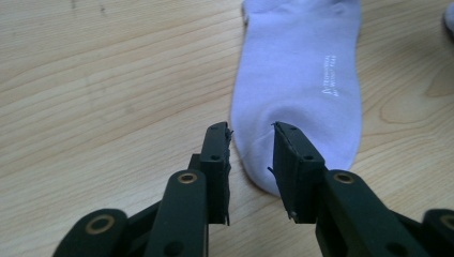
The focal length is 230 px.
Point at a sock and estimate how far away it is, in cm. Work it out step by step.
Location: (297, 85)
Endpoints: (233, 97), (360, 97)
Size in the image = 360 - 233 = 127 px
True size: about 8.3 cm
Distance from the camera = focal length * true size / size in the image = 230 * 8.3 / 127 = 15.0 cm
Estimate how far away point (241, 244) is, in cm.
11.4
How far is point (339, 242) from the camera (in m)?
0.06
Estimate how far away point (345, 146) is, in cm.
12.4
